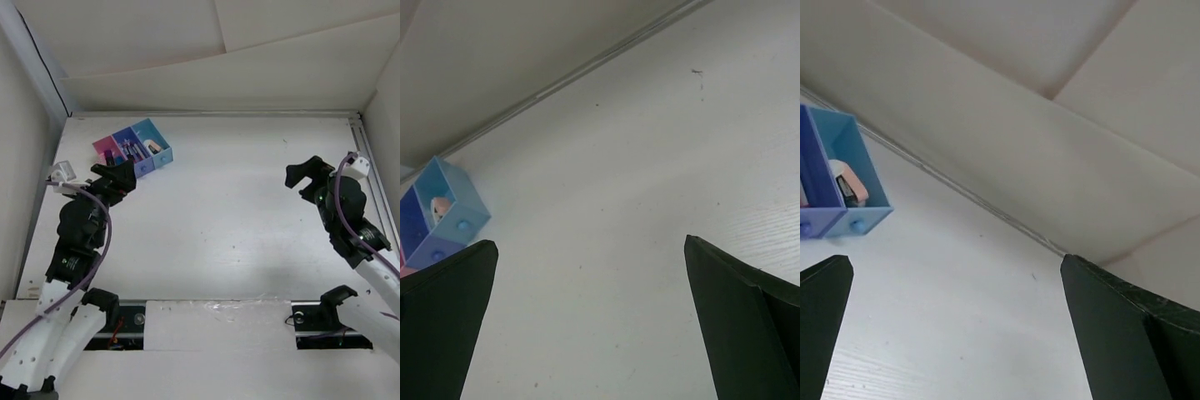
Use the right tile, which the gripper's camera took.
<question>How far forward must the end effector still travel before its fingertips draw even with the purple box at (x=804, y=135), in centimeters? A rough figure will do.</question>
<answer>Approx. 30 centimeters.</answer>
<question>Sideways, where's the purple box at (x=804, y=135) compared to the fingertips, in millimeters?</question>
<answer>Roughly 213 millimeters to the left.</answer>
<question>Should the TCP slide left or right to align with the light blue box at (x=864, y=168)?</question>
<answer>Confirmed: left.</answer>
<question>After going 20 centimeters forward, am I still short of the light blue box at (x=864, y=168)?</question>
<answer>yes</answer>
